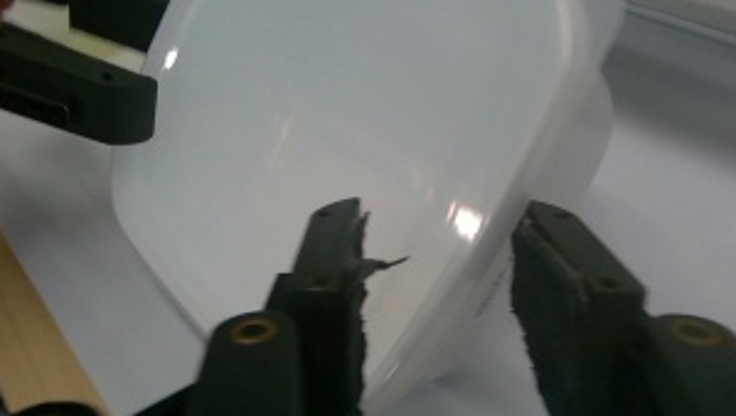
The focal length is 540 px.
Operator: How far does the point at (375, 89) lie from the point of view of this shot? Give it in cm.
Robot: It's about 16.0 centimetres away.
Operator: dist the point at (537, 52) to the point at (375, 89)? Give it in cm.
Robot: approx 5.2 centimetres
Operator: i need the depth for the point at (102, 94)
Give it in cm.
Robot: Looks like 16.4 centimetres.
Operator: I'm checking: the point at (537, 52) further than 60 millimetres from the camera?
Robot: yes
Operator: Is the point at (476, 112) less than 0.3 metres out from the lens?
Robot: yes
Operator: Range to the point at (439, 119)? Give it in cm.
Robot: The point at (439, 119) sits about 13.9 centimetres away.
